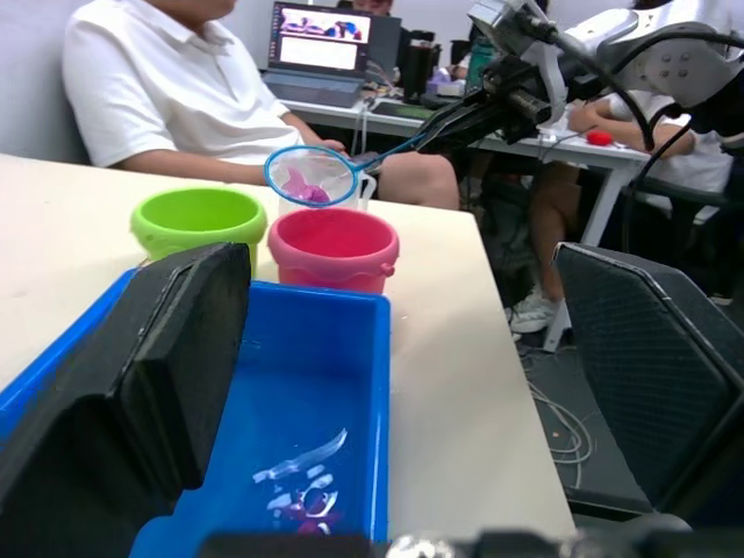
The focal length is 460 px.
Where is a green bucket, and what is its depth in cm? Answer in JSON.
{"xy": [205, 212], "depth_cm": 44.9}
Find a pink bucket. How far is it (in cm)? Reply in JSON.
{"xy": [331, 247], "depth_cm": 43.7}
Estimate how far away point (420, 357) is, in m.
0.40
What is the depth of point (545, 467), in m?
0.32
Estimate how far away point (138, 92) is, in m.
0.80
